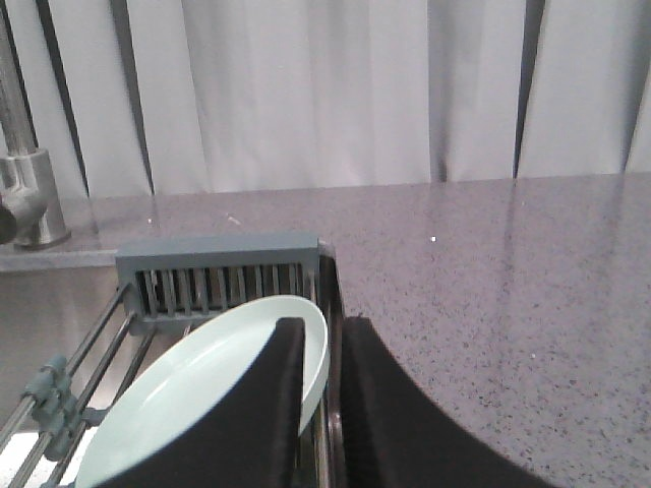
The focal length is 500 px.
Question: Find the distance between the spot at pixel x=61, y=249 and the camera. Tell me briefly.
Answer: The depth of the spot at pixel x=61, y=249 is 49.9cm.

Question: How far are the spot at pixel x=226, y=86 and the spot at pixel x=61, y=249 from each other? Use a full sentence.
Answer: The Euclidean distance from the spot at pixel x=226, y=86 to the spot at pixel x=61, y=249 measures 26.6cm.

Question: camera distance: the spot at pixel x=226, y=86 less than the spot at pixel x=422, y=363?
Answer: nope

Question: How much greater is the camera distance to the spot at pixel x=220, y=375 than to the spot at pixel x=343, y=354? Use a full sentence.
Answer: Compared with the spot at pixel x=343, y=354, the spot at pixel x=220, y=375 is farther from the lens by 25.7cm.

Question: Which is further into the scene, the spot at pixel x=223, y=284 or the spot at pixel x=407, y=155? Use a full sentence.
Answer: Between the spot at pixel x=407, y=155 and the spot at pixel x=223, y=284, the one that lies farther from the camera is the spot at pixel x=407, y=155.

